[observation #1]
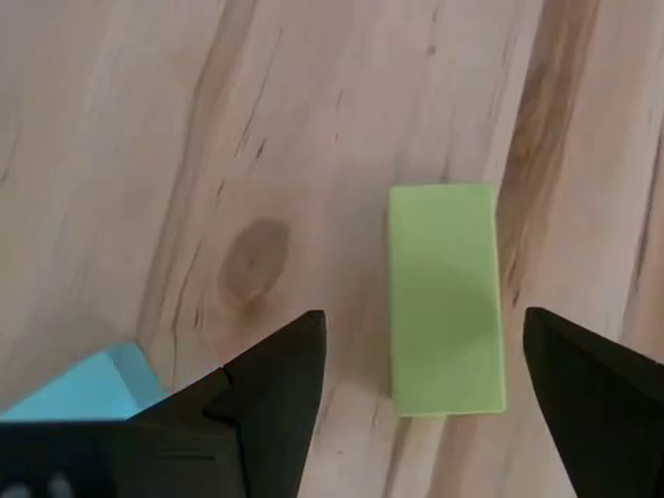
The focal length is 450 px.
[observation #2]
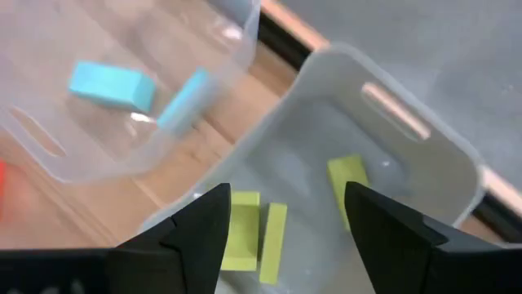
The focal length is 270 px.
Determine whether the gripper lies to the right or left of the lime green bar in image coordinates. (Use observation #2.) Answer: Left
